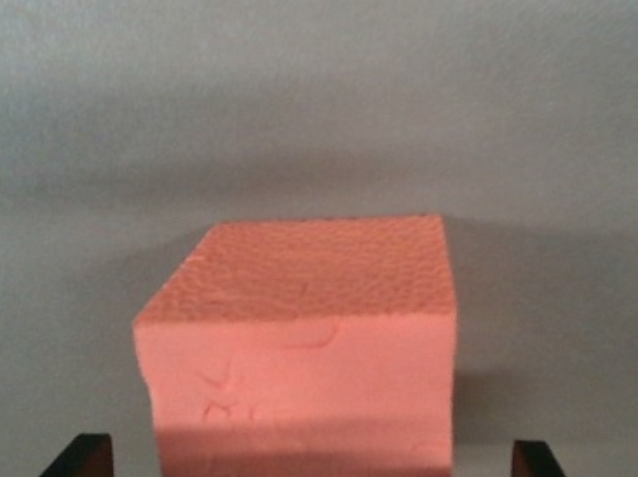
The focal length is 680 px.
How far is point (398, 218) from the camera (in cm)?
17.1
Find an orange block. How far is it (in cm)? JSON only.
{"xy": [304, 380], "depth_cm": 11.9}
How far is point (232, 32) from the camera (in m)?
0.161
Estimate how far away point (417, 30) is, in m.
0.158
